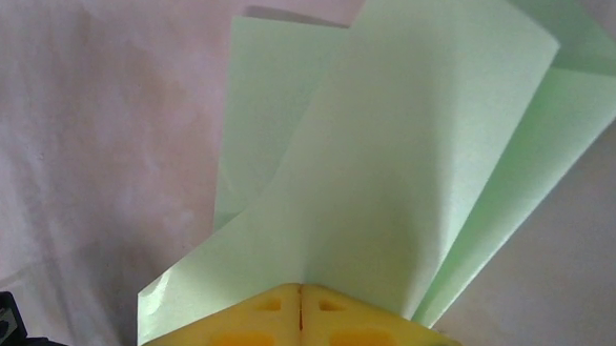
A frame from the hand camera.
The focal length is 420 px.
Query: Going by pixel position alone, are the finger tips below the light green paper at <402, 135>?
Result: yes
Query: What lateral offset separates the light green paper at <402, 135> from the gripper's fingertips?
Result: right: 0.018 metres
